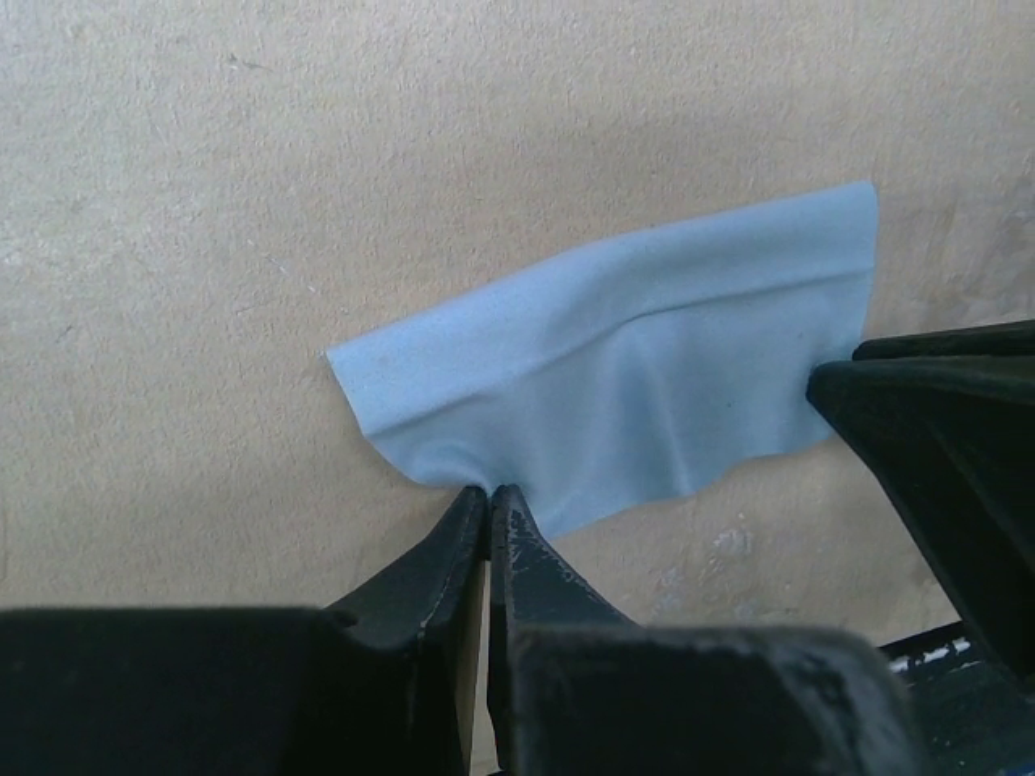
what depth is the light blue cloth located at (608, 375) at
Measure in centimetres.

15.4

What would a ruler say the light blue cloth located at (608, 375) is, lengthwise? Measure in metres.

0.132

